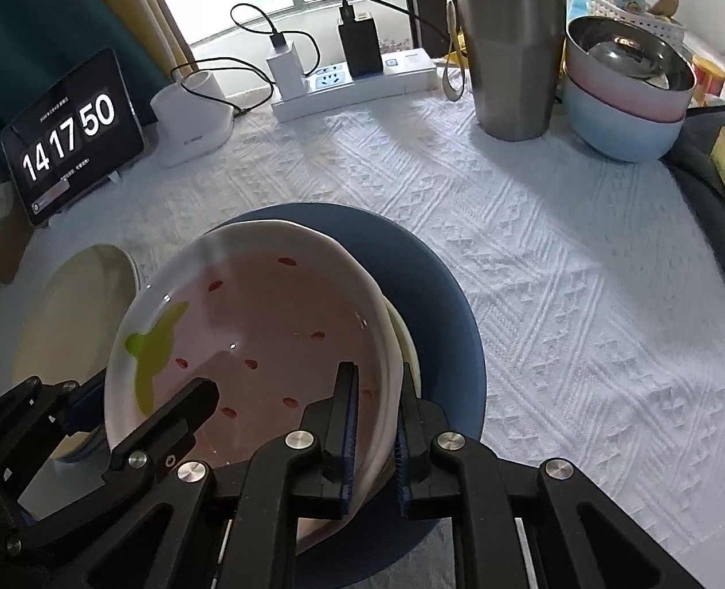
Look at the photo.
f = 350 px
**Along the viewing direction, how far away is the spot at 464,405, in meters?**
about 0.110 meters

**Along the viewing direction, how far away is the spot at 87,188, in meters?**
about 0.368 meters

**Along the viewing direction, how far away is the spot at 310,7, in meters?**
about 1.367 meters

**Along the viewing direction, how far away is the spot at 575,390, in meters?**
about 0.168 meters

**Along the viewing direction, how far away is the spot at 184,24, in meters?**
about 1.364 meters

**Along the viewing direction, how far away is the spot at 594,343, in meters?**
about 0.177 meters

